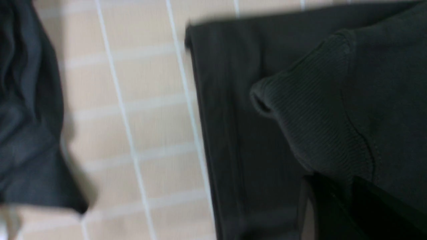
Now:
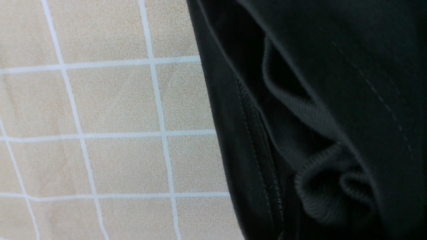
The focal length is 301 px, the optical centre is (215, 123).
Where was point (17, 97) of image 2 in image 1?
out of view
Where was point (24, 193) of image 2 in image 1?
out of view
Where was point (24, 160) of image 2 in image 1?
out of view
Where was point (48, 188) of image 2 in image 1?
out of view
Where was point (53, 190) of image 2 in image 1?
out of view
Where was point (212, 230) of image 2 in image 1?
out of view
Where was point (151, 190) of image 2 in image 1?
out of view
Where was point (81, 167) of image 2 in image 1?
out of view
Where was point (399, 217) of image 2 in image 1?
on the gripper
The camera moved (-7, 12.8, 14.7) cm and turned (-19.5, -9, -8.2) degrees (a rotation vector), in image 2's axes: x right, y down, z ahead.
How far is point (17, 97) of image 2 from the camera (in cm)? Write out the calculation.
Match in image 1: out of view, so can't triangulate
Estimated depth ~ 16.6 cm
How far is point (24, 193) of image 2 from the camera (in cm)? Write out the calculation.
Match in image 1: out of view, so can't triangulate
Estimated depth ~ 19.3 cm
